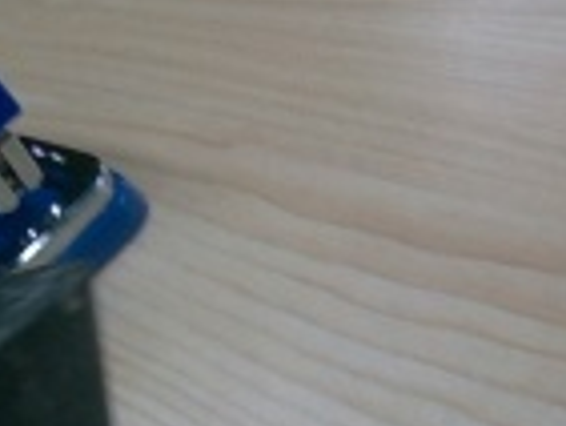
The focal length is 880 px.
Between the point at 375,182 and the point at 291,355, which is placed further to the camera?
the point at 375,182

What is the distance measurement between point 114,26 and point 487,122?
0.169 metres

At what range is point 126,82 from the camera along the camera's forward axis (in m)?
0.316

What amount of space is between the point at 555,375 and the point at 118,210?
129 mm

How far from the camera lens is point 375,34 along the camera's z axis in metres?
0.293

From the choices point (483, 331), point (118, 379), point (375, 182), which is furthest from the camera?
point (375, 182)

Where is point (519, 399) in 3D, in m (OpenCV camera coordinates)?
(0.048, 0.038, 0.171)

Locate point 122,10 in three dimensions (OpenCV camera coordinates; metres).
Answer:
(-0.060, -0.078, 0.359)

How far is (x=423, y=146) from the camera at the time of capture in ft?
0.791

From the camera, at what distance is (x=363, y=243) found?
0.221 m

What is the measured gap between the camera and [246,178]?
10.06 inches

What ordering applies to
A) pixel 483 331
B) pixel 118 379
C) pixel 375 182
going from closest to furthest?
pixel 483 331 → pixel 118 379 → pixel 375 182

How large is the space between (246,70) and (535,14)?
9.7cm

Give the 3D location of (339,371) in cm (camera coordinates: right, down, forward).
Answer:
(1.3, 3.5, 19.3)

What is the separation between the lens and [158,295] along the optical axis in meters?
0.231

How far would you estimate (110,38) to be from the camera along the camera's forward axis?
13.57 inches

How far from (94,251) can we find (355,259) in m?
0.072

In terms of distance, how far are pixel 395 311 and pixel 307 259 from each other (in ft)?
0.104

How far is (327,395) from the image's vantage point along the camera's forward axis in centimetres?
18.9

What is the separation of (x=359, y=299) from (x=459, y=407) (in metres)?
0.041

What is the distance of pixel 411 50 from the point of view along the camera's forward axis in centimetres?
27.9

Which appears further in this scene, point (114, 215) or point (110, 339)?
point (114, 215)

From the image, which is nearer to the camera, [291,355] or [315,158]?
[291,355]
